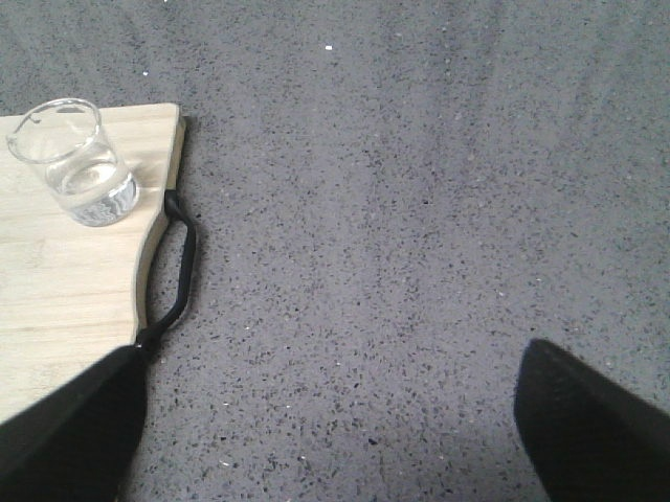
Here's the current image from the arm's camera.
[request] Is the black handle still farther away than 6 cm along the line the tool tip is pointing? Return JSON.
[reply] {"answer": true}
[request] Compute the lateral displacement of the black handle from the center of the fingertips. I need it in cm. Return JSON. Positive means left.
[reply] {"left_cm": 9.9}
